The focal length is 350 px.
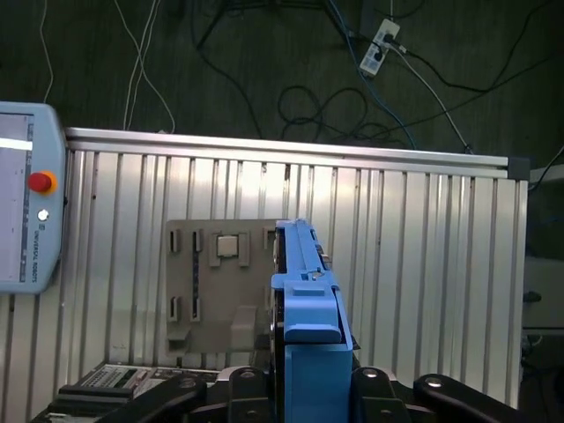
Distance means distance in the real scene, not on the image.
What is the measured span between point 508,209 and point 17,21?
187.3 cm

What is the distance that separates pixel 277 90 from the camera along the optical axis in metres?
1.439

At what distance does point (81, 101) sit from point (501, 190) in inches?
59.74

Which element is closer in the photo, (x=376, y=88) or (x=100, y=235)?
(x=100, y=235)

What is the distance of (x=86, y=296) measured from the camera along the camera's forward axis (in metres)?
0.573

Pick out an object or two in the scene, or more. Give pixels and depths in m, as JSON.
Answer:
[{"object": "grey fixture plate", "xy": [221, 282], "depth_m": 0.570}, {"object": "metal table", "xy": [423, 263], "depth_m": 0.594}, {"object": "small silver chip", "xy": [226, 245], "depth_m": 0.564}, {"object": "disk", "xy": [304, 291], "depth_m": 0.116}, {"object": "teach pendant", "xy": [26, 212], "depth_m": 0.538}]

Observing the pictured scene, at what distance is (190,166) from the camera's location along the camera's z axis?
0.585 metres

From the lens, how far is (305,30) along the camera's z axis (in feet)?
4.726

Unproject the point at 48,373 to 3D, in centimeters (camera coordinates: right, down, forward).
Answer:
(-38.1, 25.9, 56.8)

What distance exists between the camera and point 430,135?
57.68 inches

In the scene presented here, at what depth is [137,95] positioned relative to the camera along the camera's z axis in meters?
1.428

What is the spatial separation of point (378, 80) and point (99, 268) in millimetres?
1305

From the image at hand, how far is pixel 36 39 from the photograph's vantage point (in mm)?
1429

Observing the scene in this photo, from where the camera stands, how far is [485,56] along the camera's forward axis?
1.480 metres

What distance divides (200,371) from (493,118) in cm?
153.9

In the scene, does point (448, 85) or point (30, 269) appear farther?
point (448, 85)

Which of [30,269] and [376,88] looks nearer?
[30,269]

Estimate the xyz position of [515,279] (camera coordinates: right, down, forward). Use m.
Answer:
(0.408, 0.111, 0.598)
